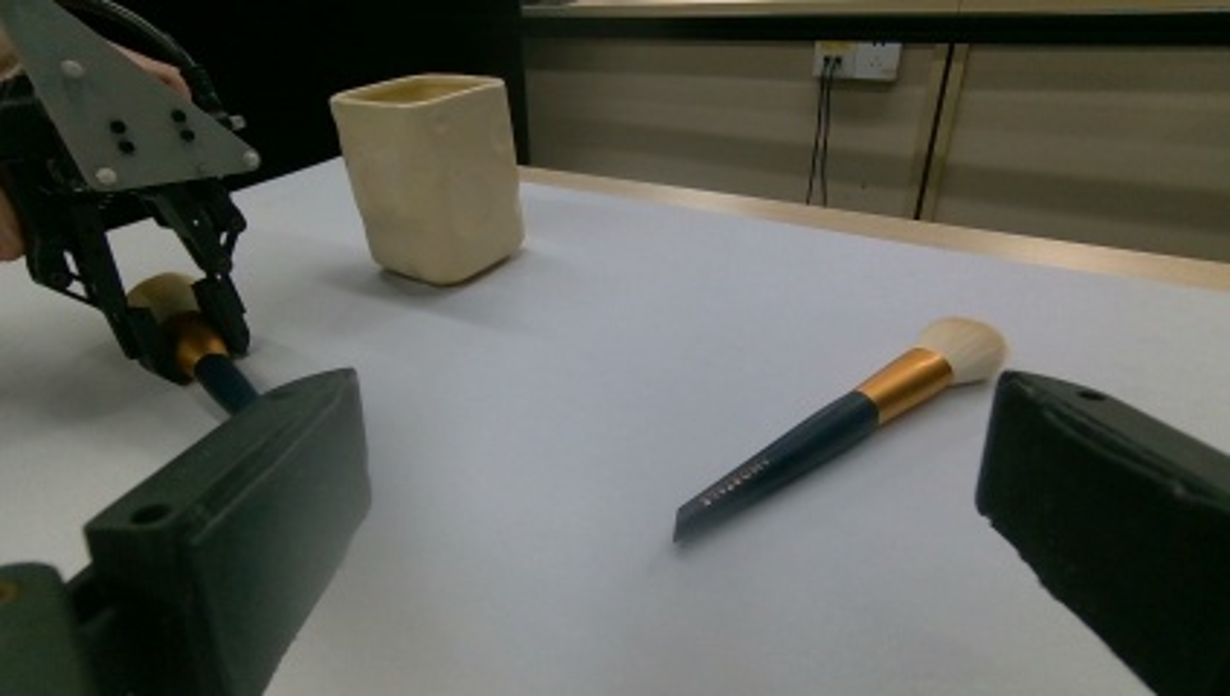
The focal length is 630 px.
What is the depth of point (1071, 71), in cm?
115.9
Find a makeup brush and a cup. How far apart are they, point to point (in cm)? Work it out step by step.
Makeup brush: pixel (163, 294), depth ≈ 32.2 cm
Cup: pixel (424, 123), depth ≈ 33.0 cm
Offset across the image ≈ 16.0 cm
Depth offset = 33.0 - 32.2 = 0.8 cm
Total distance = √(offset across the image² + depth offset²) = √(16.0² + 0.8²) = 16.0 cm
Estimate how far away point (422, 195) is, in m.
0.35
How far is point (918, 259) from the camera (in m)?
0.38
